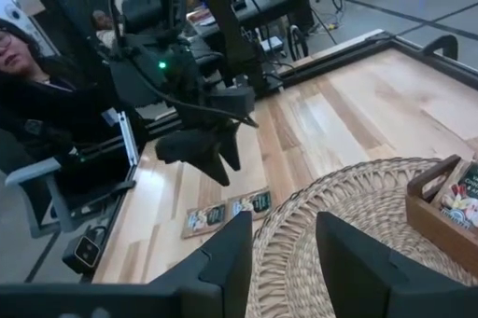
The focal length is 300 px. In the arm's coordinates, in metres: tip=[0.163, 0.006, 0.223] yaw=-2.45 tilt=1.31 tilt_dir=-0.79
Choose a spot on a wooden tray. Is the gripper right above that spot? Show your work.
Wooden tray: pixel (471, 250)
Going straight down, the gripper lands: below the picture
Gap right in the picture ≈ 0.136 m
Gap up in the picture ≈ 0.104 m
Picture right, in the arm's axes = (cos(yaw), sin(yaw)) = (cos(-2.45), sin(-2.45)) = (-0.770, -0.638)
Picture up, in the arm's axes = (-sin(yaw), cos(yaw)) = (0.638, -0.770)
Move = gap right × picture right + gap up × picture up = 0.136 × (-0.770, -0.638) + 0.104 × (0.638, -0.770) = (-0.038, -0.167) m
New position = tip + move = (0.163, 0.006) + (-0.038, -0.167) = (0.125, -0.161) m
Length of the move = √((-0.038)² + (-0.167)²) = 0.171 m
Lined up (within 0.02 m)? 0.171 ≥ 0.02, so no
